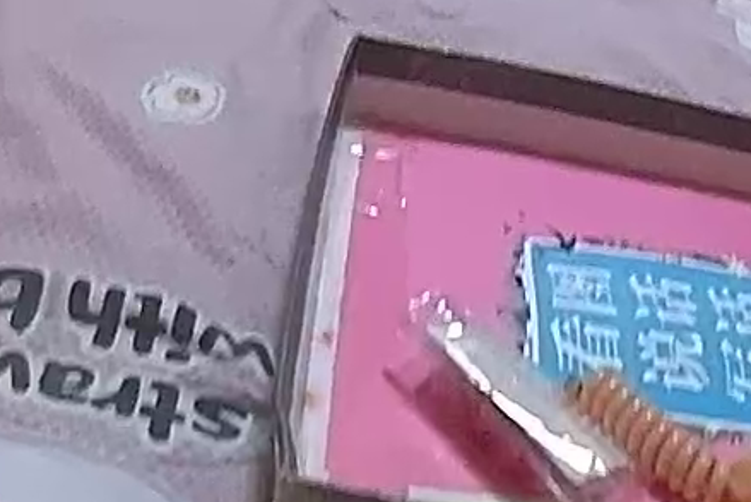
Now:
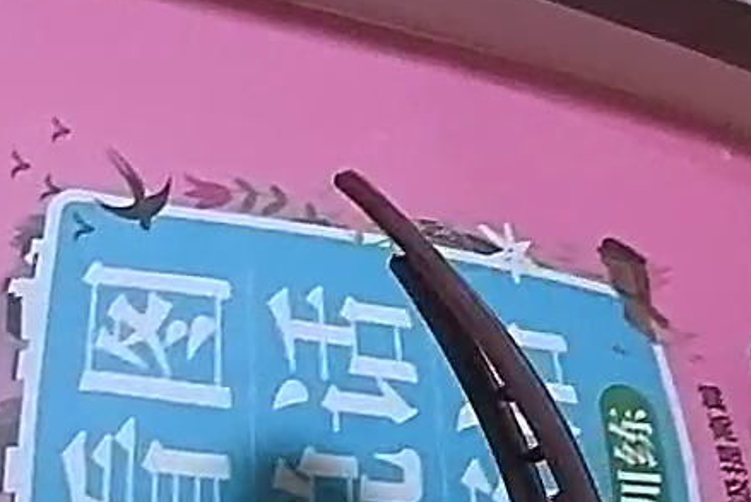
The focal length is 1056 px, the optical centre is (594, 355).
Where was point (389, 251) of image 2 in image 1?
[678, 263]
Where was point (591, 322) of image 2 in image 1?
out of view
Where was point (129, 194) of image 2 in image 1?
[558, 240]
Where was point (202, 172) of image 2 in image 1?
[588, 231]
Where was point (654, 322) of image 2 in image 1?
out of view
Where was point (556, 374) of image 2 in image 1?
out of view
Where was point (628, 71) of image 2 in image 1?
out of view
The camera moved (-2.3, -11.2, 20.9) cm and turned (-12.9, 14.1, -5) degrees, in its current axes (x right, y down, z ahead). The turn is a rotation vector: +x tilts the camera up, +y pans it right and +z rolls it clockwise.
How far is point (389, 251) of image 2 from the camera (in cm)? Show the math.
In image 1: (678, 263)
Lens distortion: small
With the camera's turn undone = (678, 263) rotated by (12.9, -14.1, 5) degrees = (432, 8)
Shift in y = 8 - 251 = -243 px
Pixels from centre = 8 - 355 = -347 px
Depth = (focal length * move down - pixels from centre * move ahead) / shift = (1056 * (-11.2) - (-347) * 20.9) / (-243) = (-11827.2 - (-7252.3)) / (-243) = -4574.9 / (-243) = 18.8 cm
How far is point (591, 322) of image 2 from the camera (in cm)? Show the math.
In image 1: out of view, so can't triangulate
Depth by eye ≈ 21.3 cm
